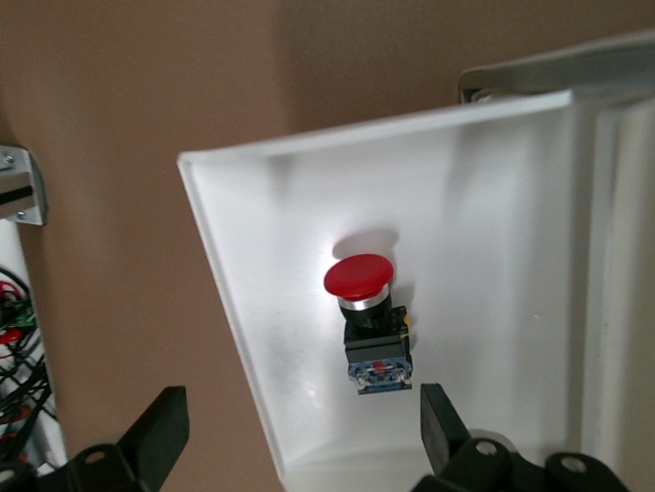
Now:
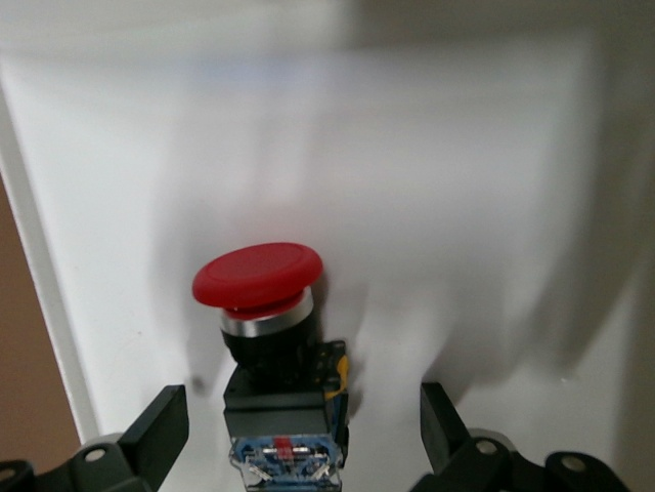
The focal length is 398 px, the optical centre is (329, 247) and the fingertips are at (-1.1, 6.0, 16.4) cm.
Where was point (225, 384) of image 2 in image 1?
[343, 334]
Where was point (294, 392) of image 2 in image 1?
[383, 336]
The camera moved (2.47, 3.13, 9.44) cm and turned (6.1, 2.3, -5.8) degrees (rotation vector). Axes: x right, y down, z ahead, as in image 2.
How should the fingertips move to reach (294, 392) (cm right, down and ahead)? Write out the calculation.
Same point in image 1: (383, 336)
Lens distortion: small
Without the rotation = (383, 336) rotated by (-6.1, -2.3, 5.8) degrees = (357, 386)
Parallax in x = 357 − 294 = 63 px
Pixels from centre = 357 − 329 = 28 px
Depth = (focal length × move right − pixels from centre × move ahead) / parallax = (398 × 2.47 − 28 × 9.44) / 63 = (983.06 − 264.32) / 63 = 718.74 / 63 = 11.4 cm
Right of the camera = (x − centre x) × depth / focal length = (294 − 329) × 11.4 / 398 = -1.0 cm
Down from the camera = (y − centre y) × depth / focal length = (392 − 247) × 11.4 / 398 = 4.2 cm
From the fingertips = (right, down, depth) − fingertips = (-1.0, 4.2, 11.4) − (-1.1, 6.0, 16.4) = (0.1, -1.8, -5.0) cm
Would the fingertips close on that exact spot? no
